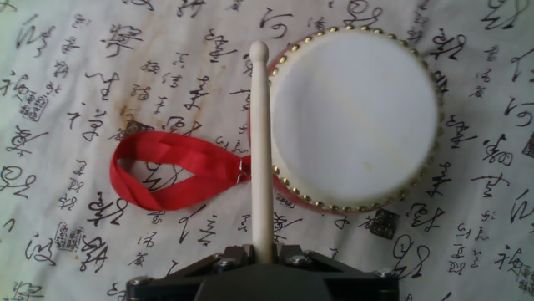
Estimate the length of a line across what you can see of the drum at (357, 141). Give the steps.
Real size ≈ 16.4 cm
Endpoints: (352, 26), (361, 212)
Size in the image = sqrt((361 - 352)^2 + (212 - 26)^2) = 186 px
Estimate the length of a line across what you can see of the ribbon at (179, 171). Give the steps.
Real size ≈ 8.1 cm
Endpoints: (178, 209), (181, 135)
Size in the image = sqrt((181 - 178)^2 + (209 - 135)^2) = 74 px
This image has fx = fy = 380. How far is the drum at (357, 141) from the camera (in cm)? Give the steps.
Distance from the camera = focal length * real size / size in the image = 380 * 16.4 / 186 = 33.5 cm
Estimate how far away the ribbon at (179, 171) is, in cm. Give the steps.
Distance from the camera = focal length * real size / size in the image = 380 * 8.1 / 74 = 41.6 cm
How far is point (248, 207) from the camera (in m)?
0.430
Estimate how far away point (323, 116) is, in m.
0.321
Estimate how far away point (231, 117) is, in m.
0.436
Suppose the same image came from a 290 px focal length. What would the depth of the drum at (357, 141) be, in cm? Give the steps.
Distance from the camera = focal length * real size / size in the image = 290 * 16.4 / 186 = 25.6 cm
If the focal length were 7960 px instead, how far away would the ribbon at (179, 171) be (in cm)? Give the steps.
Distance from the camera = focal length * real size / size in the image = 7960 * 8.1 / 74 = 871.3 cm
